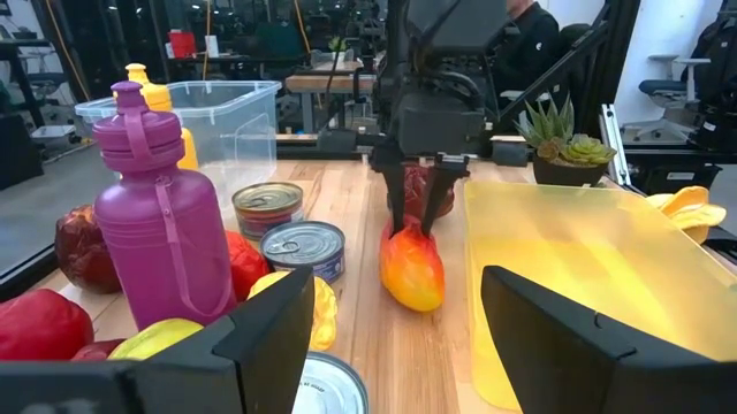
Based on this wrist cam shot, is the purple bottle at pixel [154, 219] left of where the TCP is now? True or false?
true
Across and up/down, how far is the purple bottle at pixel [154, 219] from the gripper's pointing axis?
The gripper should go 13.6 cm to the left and 2.3 cm down.
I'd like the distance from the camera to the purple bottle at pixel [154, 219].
21.6 cm, roughly.
